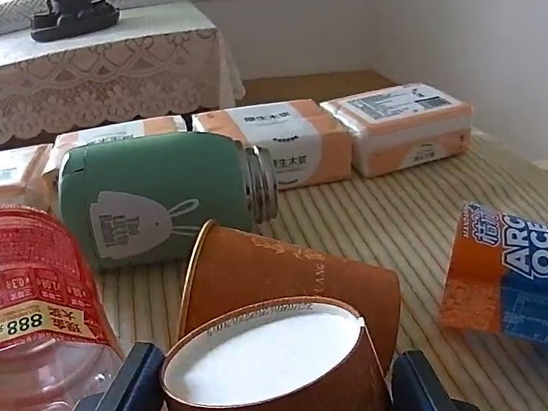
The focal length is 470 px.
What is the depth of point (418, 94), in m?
0.409
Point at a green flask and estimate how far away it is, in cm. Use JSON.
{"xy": [137, 202], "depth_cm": 24.6}
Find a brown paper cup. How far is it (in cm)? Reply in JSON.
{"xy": [278, 403], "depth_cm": 9.1}
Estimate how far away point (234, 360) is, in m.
0.109
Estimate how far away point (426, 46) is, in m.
1.427
